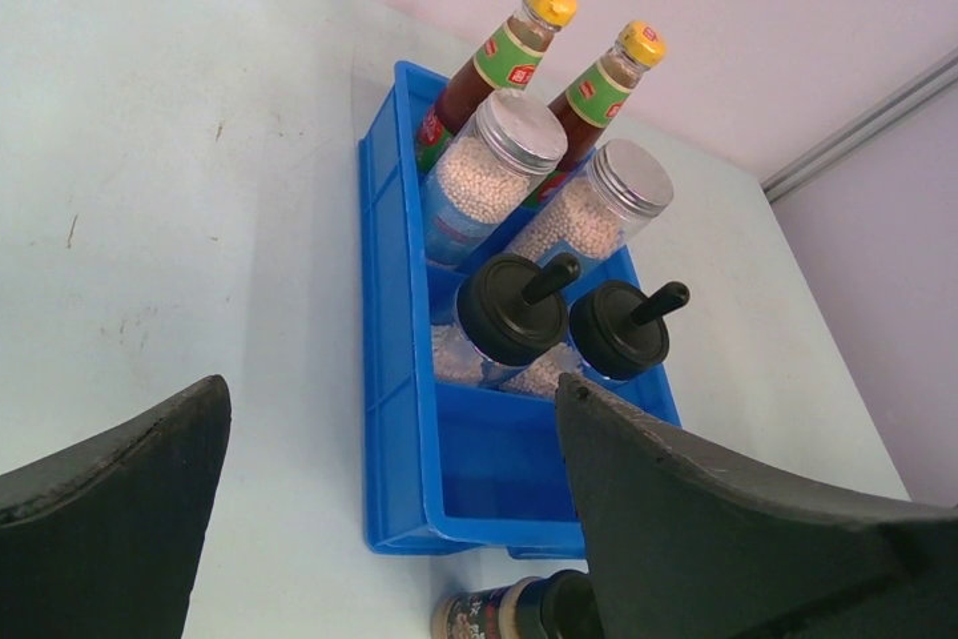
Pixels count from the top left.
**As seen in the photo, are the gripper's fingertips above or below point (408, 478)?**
The gripper's fingertips appear above point (408, 478) in the photo.

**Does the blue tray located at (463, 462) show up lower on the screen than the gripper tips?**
Yes.

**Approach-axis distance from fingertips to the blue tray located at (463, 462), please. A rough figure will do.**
90 millimeters in the pointing direction.

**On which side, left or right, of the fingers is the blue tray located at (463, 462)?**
I'd say right.

